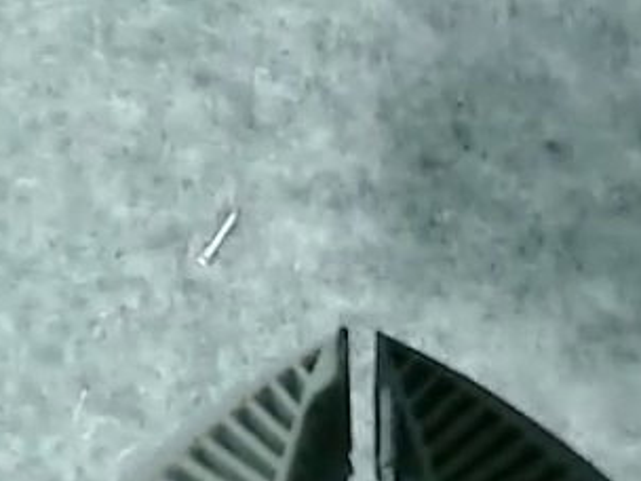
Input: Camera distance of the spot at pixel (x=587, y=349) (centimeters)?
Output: 14.2 cm
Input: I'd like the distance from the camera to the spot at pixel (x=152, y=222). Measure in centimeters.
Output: 15.5 cm
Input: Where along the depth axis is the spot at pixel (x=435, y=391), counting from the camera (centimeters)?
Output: 11.0 cm
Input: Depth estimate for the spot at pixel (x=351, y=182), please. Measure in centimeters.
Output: 14.7 cm
